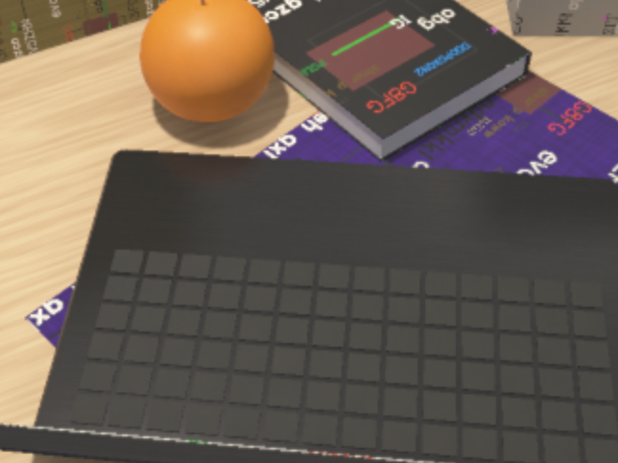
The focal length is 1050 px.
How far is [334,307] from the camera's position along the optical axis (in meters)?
0.554

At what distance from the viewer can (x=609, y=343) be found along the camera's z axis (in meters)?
0.541

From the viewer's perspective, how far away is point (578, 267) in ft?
1.883

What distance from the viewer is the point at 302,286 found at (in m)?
0.564

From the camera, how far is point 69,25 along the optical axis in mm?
708

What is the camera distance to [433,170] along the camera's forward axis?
0.621 metres

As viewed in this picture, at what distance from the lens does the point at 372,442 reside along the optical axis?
19.73 inches
